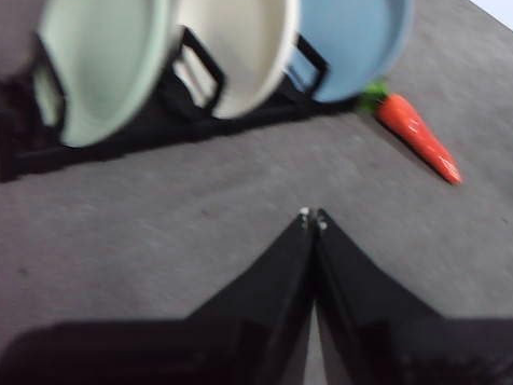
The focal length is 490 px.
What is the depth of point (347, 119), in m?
0.633
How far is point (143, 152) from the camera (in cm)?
48.3
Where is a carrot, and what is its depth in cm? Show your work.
Position in the image: (397, 114)
Edges: (383, 100), (461, 179)
Span in the image = sqrt((461 - 383)**2 + (179 - 100)**2) = 111 px
Actual span ~ 13.9 cm
Distance = focal length * actual span / span in the image = 490 * 13.9 / 111 = 61.4 cm
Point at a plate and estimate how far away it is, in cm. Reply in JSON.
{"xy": [238, 2], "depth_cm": 52.9}
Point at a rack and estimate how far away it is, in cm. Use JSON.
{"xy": [26, 145], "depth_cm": 42.3}
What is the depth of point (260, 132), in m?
0.559
